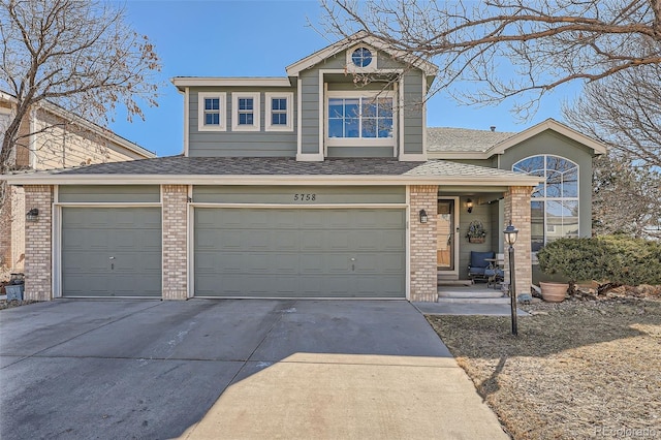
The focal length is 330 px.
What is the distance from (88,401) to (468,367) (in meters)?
4.31

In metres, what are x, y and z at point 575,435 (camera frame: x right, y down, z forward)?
(2.12, 1.86, 2.83)

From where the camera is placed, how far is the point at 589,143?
9.99 metres

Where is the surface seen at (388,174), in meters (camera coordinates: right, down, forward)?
(1.40, -1.11, 7.87)

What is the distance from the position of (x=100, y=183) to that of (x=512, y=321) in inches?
366

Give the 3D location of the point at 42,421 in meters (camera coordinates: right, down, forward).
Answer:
(-2.64, 1.85, 3.01)

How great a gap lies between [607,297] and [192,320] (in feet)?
33.2

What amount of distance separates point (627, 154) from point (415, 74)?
28.4 feet

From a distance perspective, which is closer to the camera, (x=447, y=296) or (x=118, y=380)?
(x=118, y=380)

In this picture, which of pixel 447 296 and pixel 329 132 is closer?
pixel 447 296

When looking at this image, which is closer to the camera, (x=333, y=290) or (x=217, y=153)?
(x=333, y=290)

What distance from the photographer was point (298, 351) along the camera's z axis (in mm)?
4652

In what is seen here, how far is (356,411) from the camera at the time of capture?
3199 millimetres

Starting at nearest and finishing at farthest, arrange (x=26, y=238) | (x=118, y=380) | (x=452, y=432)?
(x=452, y=432)
(x=118, y=380)
(x=26, y=238)

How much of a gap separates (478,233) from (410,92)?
4798 millimetres

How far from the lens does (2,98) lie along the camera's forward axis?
1019cm

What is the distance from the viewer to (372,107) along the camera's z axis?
9750mm

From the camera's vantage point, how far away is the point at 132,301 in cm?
784

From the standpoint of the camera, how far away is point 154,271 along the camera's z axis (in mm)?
8008

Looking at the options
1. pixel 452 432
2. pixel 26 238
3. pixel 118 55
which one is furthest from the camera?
pixel 118 55

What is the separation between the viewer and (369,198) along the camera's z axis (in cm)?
801

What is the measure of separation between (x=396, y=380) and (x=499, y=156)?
8759 mm

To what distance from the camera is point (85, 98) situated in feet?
31.3
